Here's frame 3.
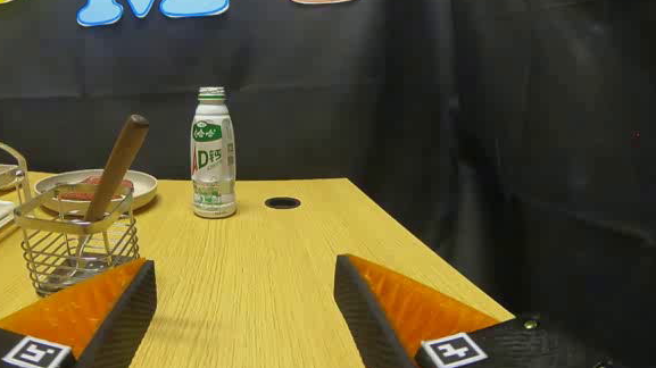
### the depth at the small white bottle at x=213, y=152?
Approximately 47.2 cm

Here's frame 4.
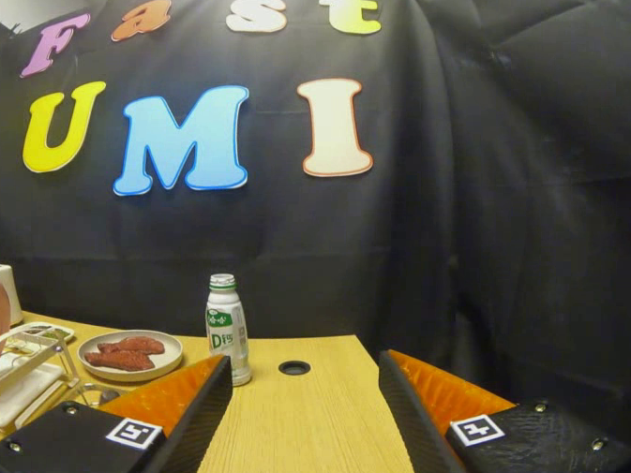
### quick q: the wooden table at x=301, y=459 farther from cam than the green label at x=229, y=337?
No

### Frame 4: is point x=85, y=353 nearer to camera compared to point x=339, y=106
Yes

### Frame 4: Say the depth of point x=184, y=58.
Approximately 67.0 cm

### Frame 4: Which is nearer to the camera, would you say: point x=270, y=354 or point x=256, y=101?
Point x=270, y=354

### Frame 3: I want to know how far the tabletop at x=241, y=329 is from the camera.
Approximately 24.3 cm

